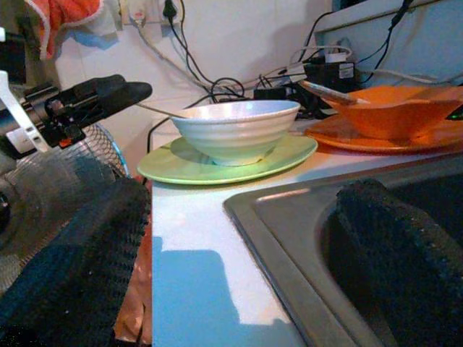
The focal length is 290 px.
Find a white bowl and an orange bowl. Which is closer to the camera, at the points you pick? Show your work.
White bowl: pixel (236, 131), depth ≈ 30.3 cm
Orange bowl: pixel (399, 111), depth ≈ 33.9 cm
Compare the depths: 30.3 < 33.9
Closer: white bowl
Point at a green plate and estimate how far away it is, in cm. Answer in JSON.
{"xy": [176, 163], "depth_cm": 38.4}
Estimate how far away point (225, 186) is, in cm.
30.8
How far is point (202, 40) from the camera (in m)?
0.805
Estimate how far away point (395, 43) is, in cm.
60.3
